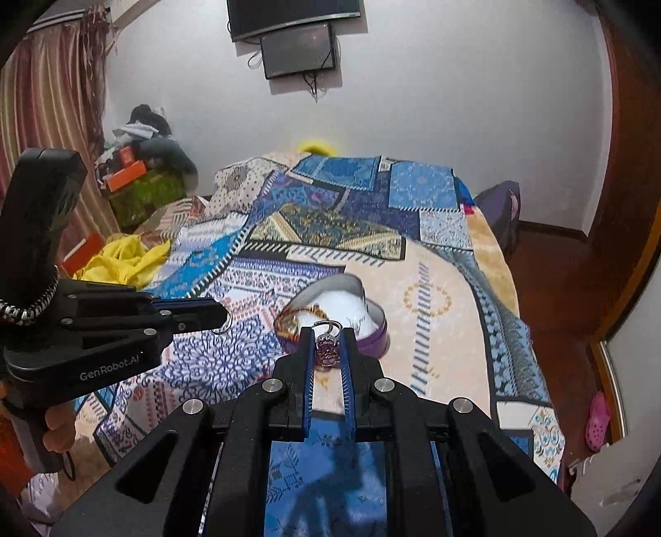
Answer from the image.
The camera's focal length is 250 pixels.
Prompt: Which is further off, pixel (122, 170) or pixel (127, 282)? Use a full sentence.
Response: When pixel (122, 170) and pixel (127, 282) are compared by camera distance, the farther is pixel (122, 170).

Prompt: Is it pixel (292, 121) or pixel (313, 74) that's farther from the camera? Use a full sentence.
Response: Given pixel (292, 121) and pixel (313, 74), the farther one from the lens is pixel (292, 121).

Prompt: What's the depth to pixel (317, 91)? Roughly is fine. Use a full sentence.
Response: Along the camera's viewing axis, pixel (317, 91) is 1.15 metres out.

Prompt: please estimate depth for pixel (339, 193)
Roughly is fine. Use a full sentence.
Response: The distance from the camera to pixel (339, 193) is 0.69 metres.

Prompt: How far off is pixel (339, 193) from pixel (313, 74)? Roughly is fine. Use a full sentence.
Response: A straight line from pixel (313, 74) to pixel (339, 193) would be 0.94 metres long.

Prompt: Checking: how far is pixel (335, 90) from my camera right now? Roughly is fine. Use a full sentence.
Response: From the lens, pixel (335, 90) is about 1.13 metres away.

Prompt: So how far is pixel (317, 91) from pixel (335, 90)? Roughly is fine. Use a full sentence.
Response: The straight-line distance between pixel (317, 91) and pixel (335, 90) is 0.10 metres.

